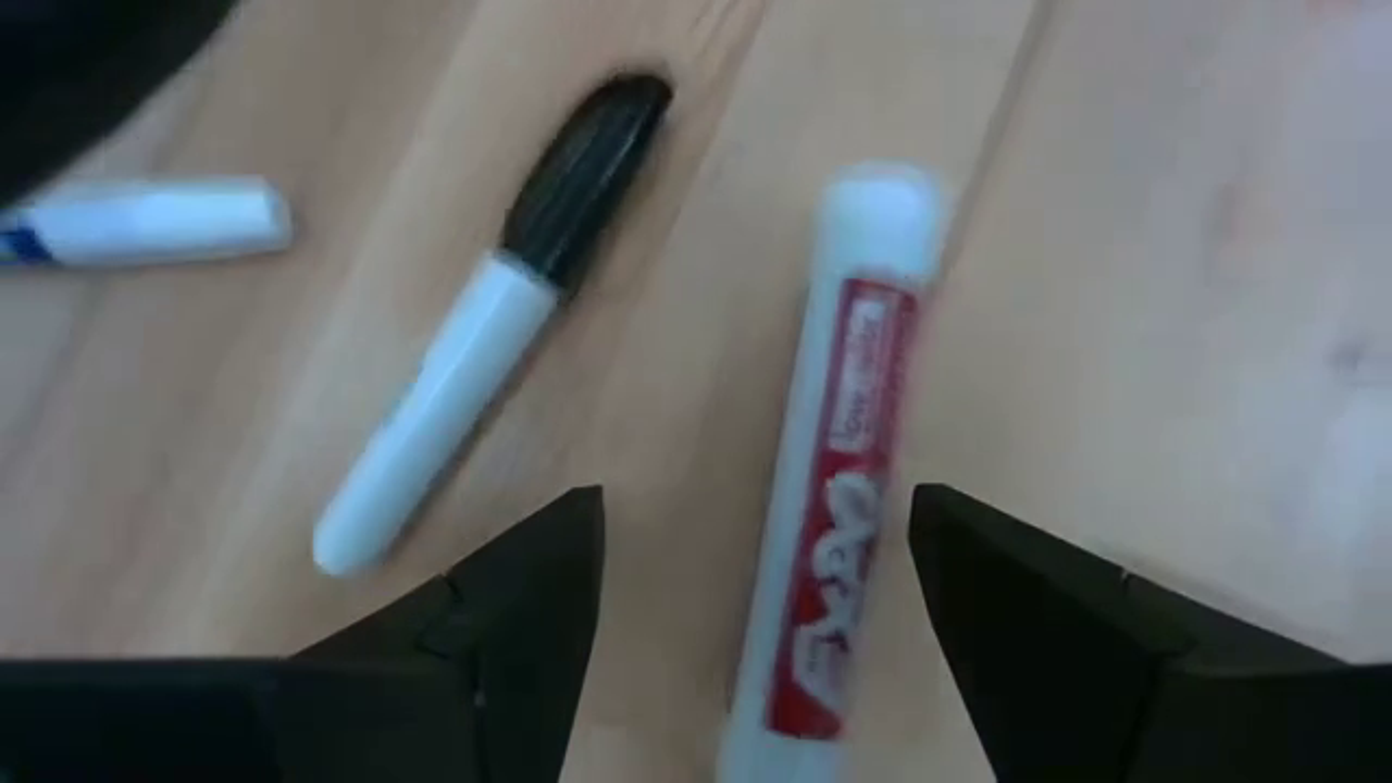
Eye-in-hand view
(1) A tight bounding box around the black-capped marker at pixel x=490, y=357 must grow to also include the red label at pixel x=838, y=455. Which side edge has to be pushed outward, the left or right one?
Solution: right
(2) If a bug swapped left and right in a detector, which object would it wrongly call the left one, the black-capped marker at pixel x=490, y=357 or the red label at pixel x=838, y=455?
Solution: the red label
